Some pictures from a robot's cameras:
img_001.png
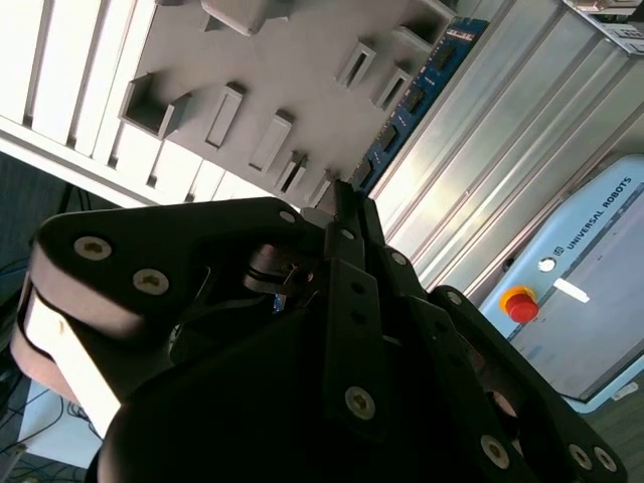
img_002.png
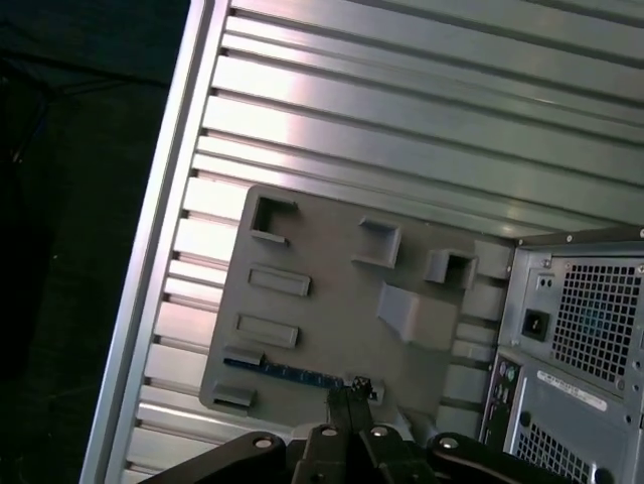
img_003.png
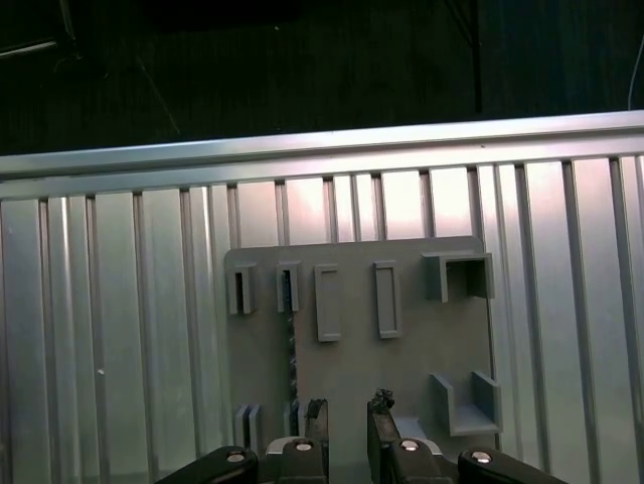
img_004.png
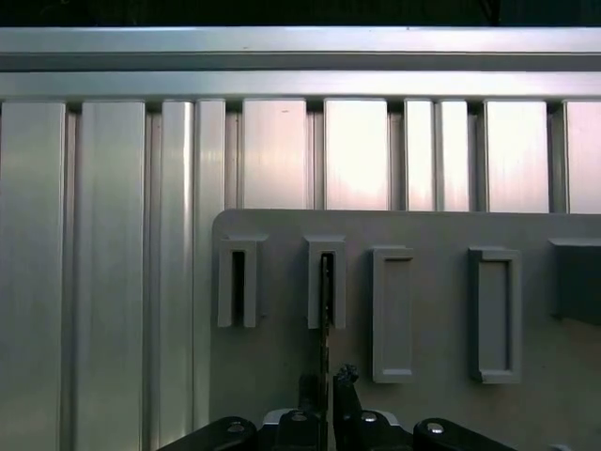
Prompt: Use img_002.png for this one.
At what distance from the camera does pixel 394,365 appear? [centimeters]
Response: Estimated at 36.8 cm.

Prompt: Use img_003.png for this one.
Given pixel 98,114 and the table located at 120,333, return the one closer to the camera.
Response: Going with the table located at 120,333.

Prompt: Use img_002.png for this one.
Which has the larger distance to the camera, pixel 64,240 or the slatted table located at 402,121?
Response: Pixel 64,240, I'd say.

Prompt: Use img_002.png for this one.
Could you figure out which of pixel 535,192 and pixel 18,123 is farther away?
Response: Pixel 18,123 is farther.

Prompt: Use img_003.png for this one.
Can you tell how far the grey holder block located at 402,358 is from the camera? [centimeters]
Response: It's about 31.8 cm away.

